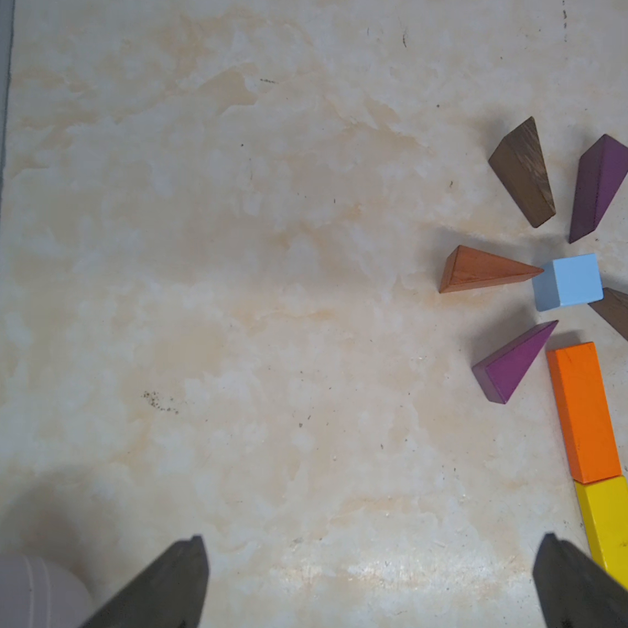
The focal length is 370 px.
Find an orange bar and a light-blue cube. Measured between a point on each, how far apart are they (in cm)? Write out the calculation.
Orange bar: pixel (574, 362), depth ≈ 25.6 cm
Light-blue cube: pixel (566, 285), depth ≈ 24.1 cm
Gap across the image ≈ 5.0 cm
Depth gap = 25.6 − 24.1 = 1.5 cm
Distance = √(gap across the image² + depth gap²) = √(5.0² + 1.5²) = 5.2 cm
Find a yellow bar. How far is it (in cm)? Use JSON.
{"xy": [607, 509], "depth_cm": 25.3}
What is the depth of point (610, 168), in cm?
24.8
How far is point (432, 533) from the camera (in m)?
0.259
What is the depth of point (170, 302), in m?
0.258
